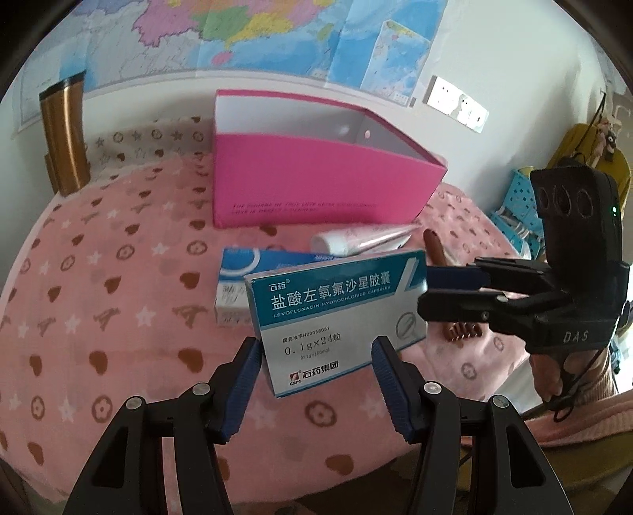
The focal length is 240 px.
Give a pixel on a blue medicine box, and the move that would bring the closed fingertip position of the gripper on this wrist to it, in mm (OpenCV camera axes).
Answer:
[237,273], offset (-59, -38, 46)

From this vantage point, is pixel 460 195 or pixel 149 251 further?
pixel 460 195

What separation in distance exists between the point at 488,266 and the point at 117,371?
0.284 meters

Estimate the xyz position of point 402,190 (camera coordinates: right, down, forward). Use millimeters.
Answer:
(108, -111, 282)

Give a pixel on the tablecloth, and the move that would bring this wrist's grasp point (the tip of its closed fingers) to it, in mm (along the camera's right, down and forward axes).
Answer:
(118, 297), offset (-167, -19, 25)

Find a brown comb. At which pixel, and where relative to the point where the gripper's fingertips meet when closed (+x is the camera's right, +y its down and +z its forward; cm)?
[439,254], offset (14.5, -6.4, 13.1)

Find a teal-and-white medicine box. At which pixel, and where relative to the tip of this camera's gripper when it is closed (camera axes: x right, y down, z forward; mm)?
(336, 313), offset (10, -17, -5)

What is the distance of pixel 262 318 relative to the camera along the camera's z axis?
0.363ft

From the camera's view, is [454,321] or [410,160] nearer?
[454,321]

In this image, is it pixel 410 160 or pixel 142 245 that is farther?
pixel 410 160

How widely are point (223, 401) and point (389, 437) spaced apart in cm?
13.5

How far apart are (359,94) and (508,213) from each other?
79.8cm

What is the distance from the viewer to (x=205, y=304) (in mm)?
179

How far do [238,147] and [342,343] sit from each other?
0.172 meters

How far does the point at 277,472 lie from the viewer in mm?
115

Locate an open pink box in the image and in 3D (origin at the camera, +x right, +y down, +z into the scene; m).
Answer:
[317,178], at (0.000, -0.100, 0.231)

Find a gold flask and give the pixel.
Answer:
(65, 139)

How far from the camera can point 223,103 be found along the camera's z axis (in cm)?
30.0

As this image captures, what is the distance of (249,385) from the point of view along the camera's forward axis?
0.301ft

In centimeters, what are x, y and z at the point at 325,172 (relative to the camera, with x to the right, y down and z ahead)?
(0.8, -10.5, 22.6)

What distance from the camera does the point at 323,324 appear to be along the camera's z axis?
12.2 cm

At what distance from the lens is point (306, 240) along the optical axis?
260 millimetres

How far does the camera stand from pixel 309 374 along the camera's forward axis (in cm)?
12.2
